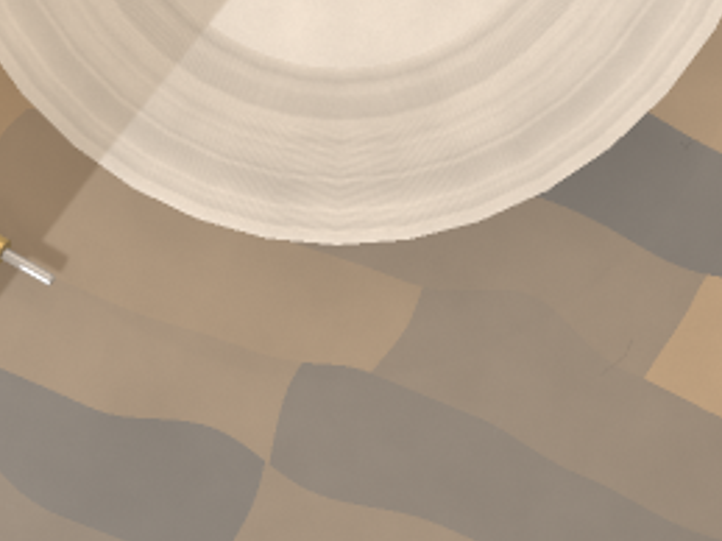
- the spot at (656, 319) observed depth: 361 mm.
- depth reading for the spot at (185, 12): 354 mm.
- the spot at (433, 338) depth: 365 mm.
